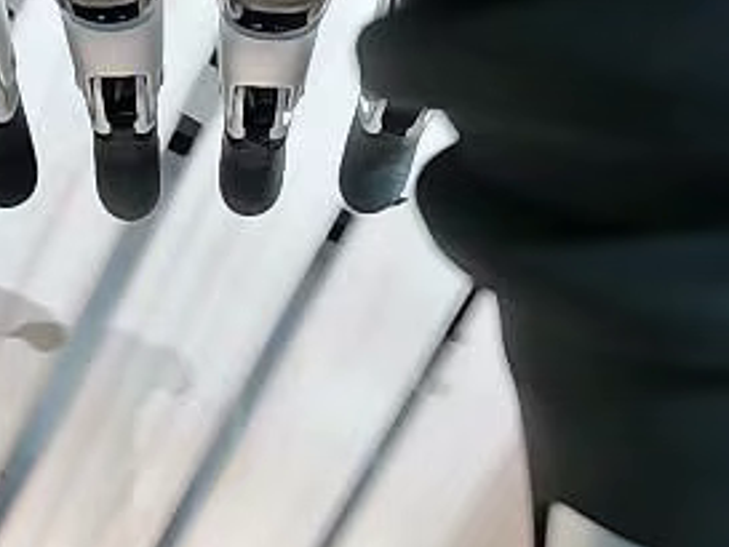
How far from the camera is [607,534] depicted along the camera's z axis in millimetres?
64

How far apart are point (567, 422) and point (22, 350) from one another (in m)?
0.241

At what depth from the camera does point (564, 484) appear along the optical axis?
0.213ft

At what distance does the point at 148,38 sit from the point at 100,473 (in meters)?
0.191

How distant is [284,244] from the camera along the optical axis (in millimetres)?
307

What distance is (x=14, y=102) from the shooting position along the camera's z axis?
0.142 metres

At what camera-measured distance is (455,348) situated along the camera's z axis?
354 mm

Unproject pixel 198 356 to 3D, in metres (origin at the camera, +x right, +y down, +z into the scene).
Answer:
(-0.060, 0.030, 0.299)

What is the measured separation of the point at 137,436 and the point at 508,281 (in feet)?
0.840

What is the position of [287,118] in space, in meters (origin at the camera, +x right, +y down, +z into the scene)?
(-0.015, -0.029, 0.164)

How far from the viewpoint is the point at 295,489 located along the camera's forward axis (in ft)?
1.090

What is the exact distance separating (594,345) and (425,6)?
24mm

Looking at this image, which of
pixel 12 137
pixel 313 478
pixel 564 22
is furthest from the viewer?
pixel 313 478

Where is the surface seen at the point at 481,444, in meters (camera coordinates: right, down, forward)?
(0.050, 0.075, 0.373)

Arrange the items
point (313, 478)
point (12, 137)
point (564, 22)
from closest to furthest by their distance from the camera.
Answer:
point (564, 22) → point (12, 137) → point (313, 478)

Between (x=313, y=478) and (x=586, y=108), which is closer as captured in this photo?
(x=586, y=108)

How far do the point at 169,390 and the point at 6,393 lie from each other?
0.059 m

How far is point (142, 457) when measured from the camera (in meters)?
0.296

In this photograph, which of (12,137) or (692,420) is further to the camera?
(12,137)

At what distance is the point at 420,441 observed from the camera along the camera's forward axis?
0.356 meters

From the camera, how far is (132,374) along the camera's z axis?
0.944 feet

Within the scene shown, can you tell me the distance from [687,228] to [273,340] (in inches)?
10.45
